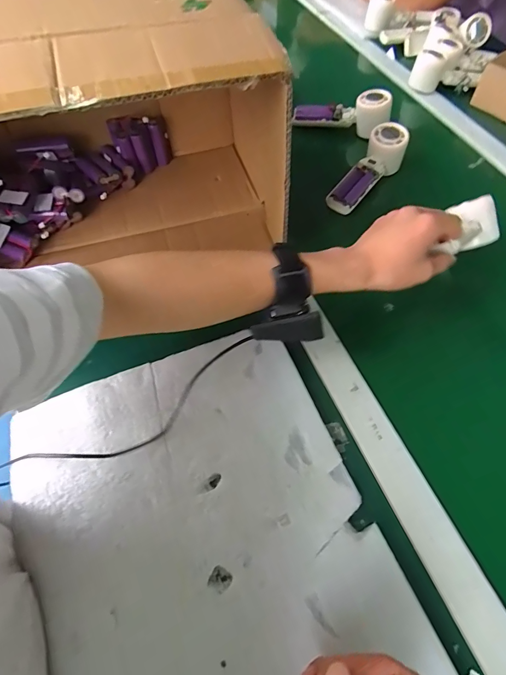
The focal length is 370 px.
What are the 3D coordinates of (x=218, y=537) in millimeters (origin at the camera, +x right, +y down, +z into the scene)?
(-28, 169, 320)

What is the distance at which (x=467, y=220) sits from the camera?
43.6 cm

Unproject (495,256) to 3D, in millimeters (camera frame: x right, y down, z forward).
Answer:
(378, -126, 555)

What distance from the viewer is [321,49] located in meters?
1.01

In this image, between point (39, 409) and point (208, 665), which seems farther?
point (39, 409)

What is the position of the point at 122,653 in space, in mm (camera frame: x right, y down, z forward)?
(-91, 225, 275)

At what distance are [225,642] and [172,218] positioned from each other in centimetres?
46.4

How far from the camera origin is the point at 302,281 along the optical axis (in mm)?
346

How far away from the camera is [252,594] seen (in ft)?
0.98

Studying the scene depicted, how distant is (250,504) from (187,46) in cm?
42.6

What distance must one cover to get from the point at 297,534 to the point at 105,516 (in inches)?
6.37

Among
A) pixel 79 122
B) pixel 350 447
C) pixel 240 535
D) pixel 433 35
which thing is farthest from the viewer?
pixel 433 35

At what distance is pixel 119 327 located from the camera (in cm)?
33.8

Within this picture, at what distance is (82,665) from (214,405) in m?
0.21

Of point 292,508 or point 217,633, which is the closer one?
point 217,633

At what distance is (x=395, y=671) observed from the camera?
22.3 cm

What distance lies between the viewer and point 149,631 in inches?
11.17

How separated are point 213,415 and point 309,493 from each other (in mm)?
115

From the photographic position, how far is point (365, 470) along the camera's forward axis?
350mm

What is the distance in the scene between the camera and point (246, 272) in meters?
0.33

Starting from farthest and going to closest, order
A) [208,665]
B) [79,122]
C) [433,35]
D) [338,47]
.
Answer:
[338,47] → [433,35] → [79,122] → [208,665]

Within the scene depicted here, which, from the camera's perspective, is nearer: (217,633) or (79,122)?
(217,633)

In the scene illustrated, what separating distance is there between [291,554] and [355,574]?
0.05 metres
